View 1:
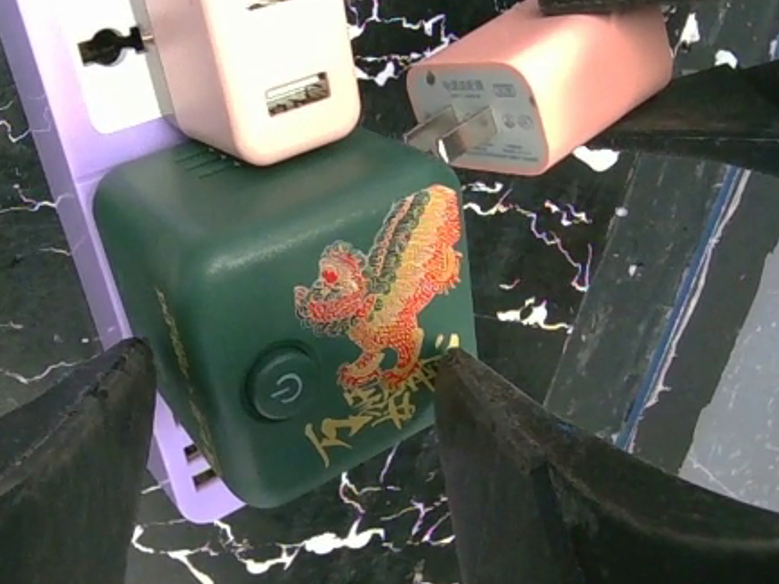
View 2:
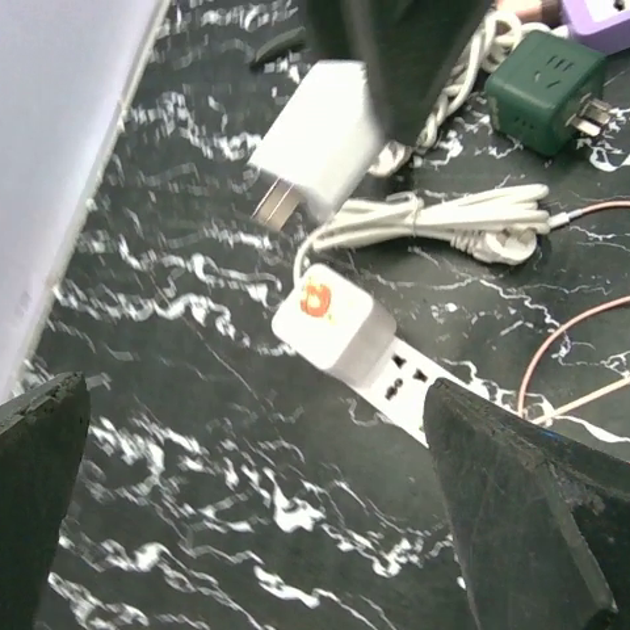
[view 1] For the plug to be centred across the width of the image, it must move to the left.
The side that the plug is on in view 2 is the right.
